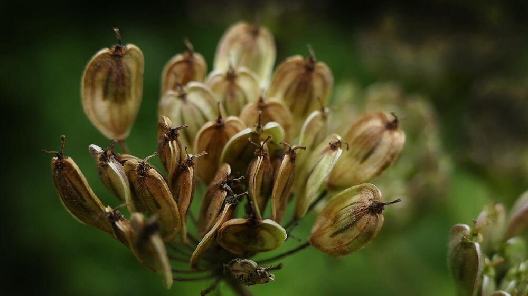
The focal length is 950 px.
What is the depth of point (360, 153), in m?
0.094
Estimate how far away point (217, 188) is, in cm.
8.8
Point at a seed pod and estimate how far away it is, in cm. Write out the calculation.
Pixel: (113, 89)
Endpoints: (107, 137), (118, 30)
Apparent size = sqrt((118 - 107)^2 + (137 - 30)^2) = 108 px
Actual size: about 1.1 cm
Depth = focal length * actual size / apparent size = 950 * 1.1 / 108 = 9.7 cm
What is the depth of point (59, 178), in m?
0.085
